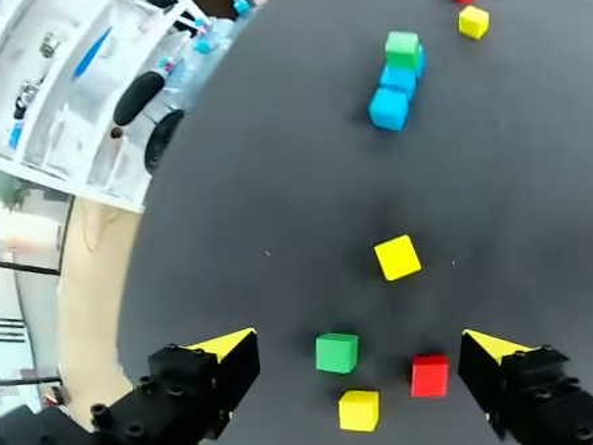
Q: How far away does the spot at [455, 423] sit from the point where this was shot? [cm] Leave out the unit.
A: 18.3
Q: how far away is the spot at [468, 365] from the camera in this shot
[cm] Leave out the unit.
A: 7.8
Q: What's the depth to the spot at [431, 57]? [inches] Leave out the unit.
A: 10.5
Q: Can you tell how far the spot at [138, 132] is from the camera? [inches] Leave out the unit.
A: 49.8
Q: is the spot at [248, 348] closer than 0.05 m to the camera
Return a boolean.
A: False
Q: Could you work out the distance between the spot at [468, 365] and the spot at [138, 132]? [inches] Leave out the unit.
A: 62.7
